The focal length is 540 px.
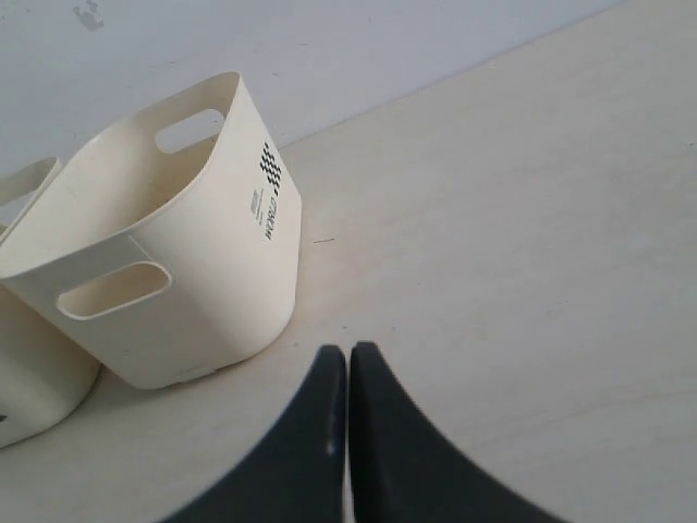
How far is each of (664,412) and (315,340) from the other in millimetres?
220

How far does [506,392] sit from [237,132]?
258 millimetres

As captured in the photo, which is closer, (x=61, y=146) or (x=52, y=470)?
(x=52, y=470)

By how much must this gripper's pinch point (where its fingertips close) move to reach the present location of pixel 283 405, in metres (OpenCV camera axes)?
(-0.042, 0.079, 0.237)

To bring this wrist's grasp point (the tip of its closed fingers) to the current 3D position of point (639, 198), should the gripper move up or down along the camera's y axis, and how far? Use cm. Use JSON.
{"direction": "up", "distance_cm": 5.8}

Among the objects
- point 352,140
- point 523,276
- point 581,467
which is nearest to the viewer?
point 581,467

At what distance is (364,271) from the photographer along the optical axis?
1.401 ft

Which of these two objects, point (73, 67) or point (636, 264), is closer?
point (636, 264)

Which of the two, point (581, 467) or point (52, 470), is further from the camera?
point (52, 470)

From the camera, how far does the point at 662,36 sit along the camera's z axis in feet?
1.68

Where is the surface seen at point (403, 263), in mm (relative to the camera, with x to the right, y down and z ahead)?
(44, 19, 416)

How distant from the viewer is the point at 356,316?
391 mm

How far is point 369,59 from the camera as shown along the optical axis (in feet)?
2.10

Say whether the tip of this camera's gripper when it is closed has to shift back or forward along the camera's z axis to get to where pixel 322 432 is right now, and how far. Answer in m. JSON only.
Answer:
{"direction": "back", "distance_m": 0.039}

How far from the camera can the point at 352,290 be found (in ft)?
1.36

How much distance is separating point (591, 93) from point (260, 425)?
398 millimetres

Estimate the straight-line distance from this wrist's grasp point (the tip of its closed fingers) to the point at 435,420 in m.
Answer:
0.20

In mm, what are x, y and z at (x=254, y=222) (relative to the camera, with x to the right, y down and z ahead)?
(-67, -11, 389)

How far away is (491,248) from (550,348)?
3.89 inches

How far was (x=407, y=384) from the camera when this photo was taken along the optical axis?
327mm

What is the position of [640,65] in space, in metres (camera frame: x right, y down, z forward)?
(0.264, -0.155, 0.488)

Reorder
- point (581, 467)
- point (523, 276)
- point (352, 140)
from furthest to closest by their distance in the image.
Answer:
point (352, 140)
point (523, 276)
point (581, 467)

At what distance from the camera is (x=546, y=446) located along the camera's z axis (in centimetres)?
26.4

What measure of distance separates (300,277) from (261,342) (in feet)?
0.25

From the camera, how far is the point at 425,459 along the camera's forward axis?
74 mm

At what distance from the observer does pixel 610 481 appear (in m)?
0.24

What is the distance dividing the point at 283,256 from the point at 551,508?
0.26 meters
